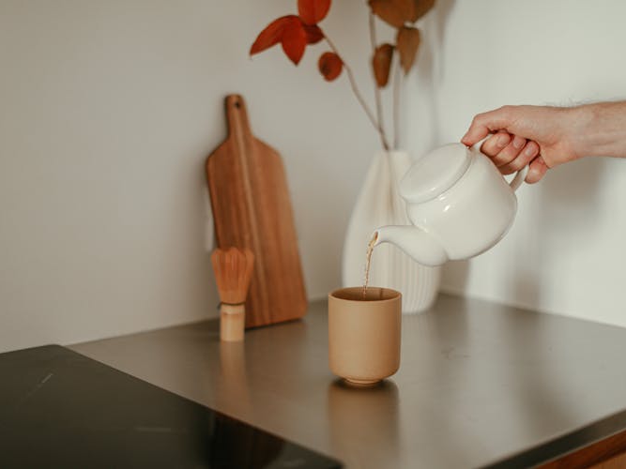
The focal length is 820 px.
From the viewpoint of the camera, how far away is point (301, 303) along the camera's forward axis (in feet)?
4.53

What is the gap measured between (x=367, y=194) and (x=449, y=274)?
30 centimetres

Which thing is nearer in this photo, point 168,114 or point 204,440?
point 204,440

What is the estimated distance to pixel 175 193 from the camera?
1314 mm

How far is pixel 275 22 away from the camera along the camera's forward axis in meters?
1.24

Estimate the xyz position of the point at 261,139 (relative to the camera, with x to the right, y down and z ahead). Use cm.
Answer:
(-9, -16, 140)

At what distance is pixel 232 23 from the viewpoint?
1.35 meters

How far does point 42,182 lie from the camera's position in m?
1.18

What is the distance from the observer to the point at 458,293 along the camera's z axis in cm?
157

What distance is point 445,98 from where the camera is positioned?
1.52m

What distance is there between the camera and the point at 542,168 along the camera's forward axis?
1.22 m

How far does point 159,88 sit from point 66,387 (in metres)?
0.49

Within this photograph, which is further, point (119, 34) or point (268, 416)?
point (119, 34)

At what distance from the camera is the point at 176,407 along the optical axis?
0.96m

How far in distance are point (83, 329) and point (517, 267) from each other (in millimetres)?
749

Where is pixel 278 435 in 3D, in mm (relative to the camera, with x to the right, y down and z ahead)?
(-37, 217, 885)

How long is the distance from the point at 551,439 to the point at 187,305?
67cm

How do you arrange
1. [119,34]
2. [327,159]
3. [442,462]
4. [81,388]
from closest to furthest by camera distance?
[442,462], [81,388], [119,34], [327,159]

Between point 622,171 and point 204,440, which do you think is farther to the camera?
point 622,171

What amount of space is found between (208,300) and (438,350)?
0.40 metres

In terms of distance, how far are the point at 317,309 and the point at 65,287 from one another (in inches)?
17.9

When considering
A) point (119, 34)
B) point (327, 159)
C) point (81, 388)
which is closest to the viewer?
point (81, 388)

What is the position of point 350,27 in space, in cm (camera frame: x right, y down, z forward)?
(7, -38, 151)
